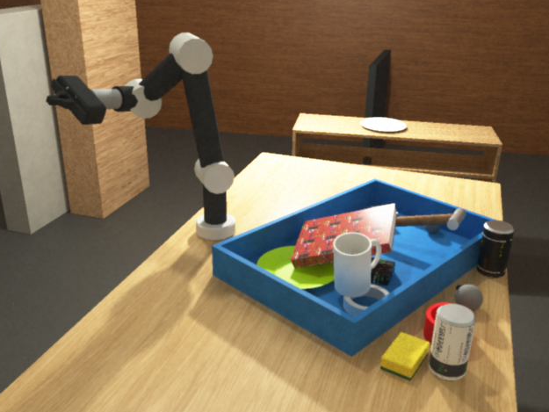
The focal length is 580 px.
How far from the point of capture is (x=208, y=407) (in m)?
0.949

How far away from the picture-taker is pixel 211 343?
1.097m

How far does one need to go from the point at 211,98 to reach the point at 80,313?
133.2 cm

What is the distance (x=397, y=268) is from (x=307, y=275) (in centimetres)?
21.6

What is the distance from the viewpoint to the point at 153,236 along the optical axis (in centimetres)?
292.4

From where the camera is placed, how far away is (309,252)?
132.2 centimetres

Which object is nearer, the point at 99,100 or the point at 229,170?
the point at 99,100

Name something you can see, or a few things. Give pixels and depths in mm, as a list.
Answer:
- can [494,249]: 1286 mm
- ball [469,297]: 1166 mm
- mug [354,266]: 1147 mm

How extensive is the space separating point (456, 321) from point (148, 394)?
1.721 ft

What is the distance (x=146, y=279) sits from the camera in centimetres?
130.1

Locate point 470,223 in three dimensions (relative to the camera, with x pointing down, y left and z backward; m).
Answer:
(0.045, -0.504, -1.474)

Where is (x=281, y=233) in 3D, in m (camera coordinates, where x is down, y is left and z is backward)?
(0.067, -0.017, -1.429)

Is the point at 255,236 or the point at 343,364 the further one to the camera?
the point at 255,236

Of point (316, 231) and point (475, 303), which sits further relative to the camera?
point (316, 231)

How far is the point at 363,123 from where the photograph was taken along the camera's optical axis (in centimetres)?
237.9

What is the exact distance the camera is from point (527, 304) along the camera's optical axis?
2.406m

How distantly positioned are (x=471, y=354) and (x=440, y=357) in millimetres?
115

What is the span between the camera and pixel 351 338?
3.445 ft
